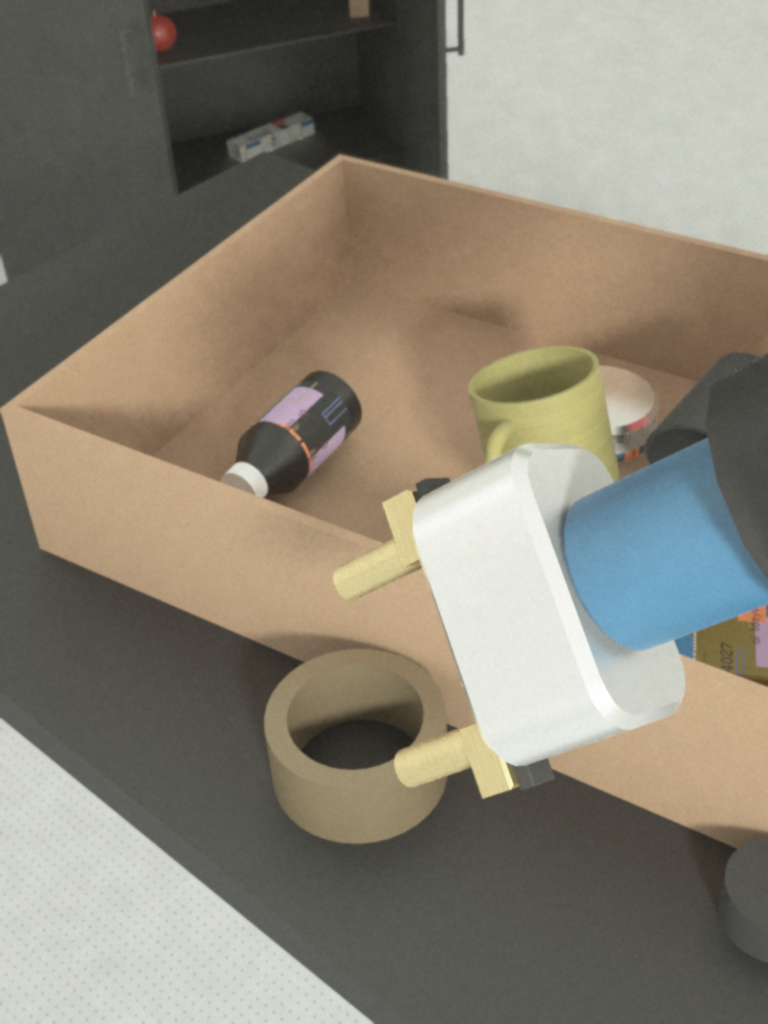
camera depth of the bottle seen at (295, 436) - 93 centimeters
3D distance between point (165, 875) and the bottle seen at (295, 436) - 102 centimeters
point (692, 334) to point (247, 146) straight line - 190 centimeters
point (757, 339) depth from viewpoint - 99 centimeters
